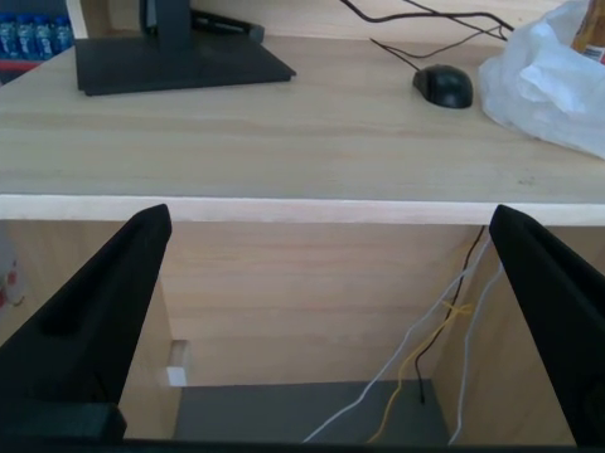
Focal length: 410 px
Operator: What distance is the point at (209, 178) from the camera at? (in cm) A rough figure will do. Answer in a sentence.
Robot: The point at (209, 178) appears at a camera distance of 30 centimeters.
Operator: Between the point at (405, 23) and the point at (203, 157), what's the distance? (in cm) A rough figure will do. Reply in plain English.
Robot: Straight-line distance, the point at (405, 23) to the point at (203, 157): 48 centimeters.
Operator: What's the distance between the point at (141, 48) and the point at (74, 83)? (in cm) A rough figure will do. Answer in a sentence.
Robot: The point at (74, 83) lies at a distance from the point at (141, 48) of about 9 centimeters.
Operator: Measure how far the point at (164, 354) and the point at (18, 208) are from each other. (in cm) A rough figure will do. Answer in a sentence.
Robot: The estimated distance from the point at (18, 208) to the point at (164, 354) is 77 centimeters.
Operator: The point at (203, 157) — depth? (in cm) A rough figure will do. Answer in a sentence.
Robot: The point at (203, 157) appears at a camera distance of 32 centimeters.
Operator: What's the distance from my viewpoint to the point at (405, 23)? (in cm) A rough figure will do. Answer in a sentence.
Robot: The range from the camera to the point at (405, 23) is 65 centimeters.
Operator: which is nearer, the point at (164, 354) or the point at (18, 208)
Answer in a sentence.
Robot: From the camera's viewpoint, the closer of the point at (164, 354) and the point at (18, 208) is the point at (18, 208).
Operator: Quick one: depth of the point at (141, 48)? (in cm) A rough figure will do. Answer in a sentence.
Robot: From the viewpoint of this photo, the point at (141, 48) is 47 centimeters away.
